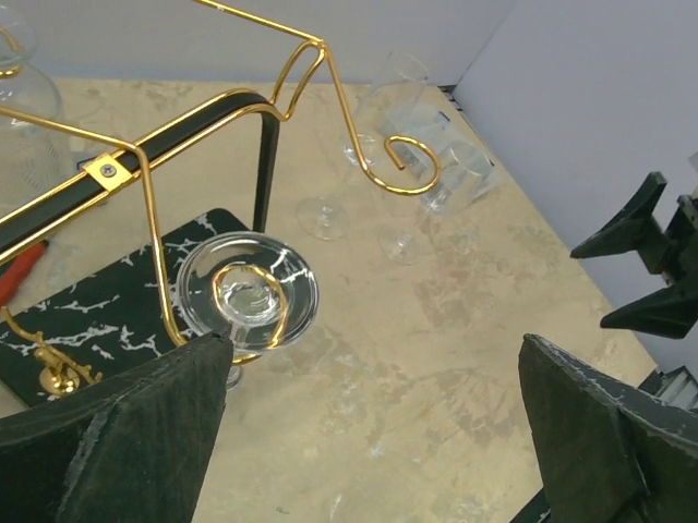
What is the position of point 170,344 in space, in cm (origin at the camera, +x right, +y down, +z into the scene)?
(-16.2, 7.7, 44.8)

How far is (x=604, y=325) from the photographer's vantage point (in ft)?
1.439

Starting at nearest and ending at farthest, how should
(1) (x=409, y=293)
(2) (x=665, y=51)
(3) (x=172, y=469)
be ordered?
(3) (x=172, y=469) < (1) (x=409, y=293) < (2) (x=665, y=51)

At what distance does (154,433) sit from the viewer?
0.343 ft

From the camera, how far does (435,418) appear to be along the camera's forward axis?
0.530 m

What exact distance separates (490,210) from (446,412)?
403 mm

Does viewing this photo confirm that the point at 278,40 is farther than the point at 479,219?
No

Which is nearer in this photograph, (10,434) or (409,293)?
(10,434)

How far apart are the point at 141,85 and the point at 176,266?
304mm

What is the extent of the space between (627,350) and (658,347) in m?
0.100

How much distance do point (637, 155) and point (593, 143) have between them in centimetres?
8.3

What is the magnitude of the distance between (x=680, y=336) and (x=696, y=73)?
49.6 centimetres

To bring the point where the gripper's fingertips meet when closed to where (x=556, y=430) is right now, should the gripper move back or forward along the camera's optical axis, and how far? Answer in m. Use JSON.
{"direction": "back", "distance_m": 0.040}

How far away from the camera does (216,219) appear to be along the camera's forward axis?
549 mm

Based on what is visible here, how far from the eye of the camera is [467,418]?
54.6cm

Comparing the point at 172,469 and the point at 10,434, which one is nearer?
the point at 10,434

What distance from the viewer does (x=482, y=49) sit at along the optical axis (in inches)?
38.17

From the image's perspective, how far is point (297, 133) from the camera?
722 millimetres

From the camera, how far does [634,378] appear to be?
70.9 centimetres

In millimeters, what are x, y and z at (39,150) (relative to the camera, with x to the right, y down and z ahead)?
(-202, -73, 331)

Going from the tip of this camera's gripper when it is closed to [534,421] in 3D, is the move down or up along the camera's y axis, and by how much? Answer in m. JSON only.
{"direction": "down", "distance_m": 0.019}

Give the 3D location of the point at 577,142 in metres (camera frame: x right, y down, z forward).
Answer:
(0.434, -0.227, 0.847)

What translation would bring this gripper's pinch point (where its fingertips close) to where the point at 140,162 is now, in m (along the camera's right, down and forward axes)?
(-0.118, -0.078, 0.112)

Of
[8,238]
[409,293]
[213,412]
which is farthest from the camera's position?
[409,293]

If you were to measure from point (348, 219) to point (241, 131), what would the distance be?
0.194m

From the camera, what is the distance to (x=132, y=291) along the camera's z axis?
1.522 feet

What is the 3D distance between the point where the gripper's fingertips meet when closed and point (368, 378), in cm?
39.4
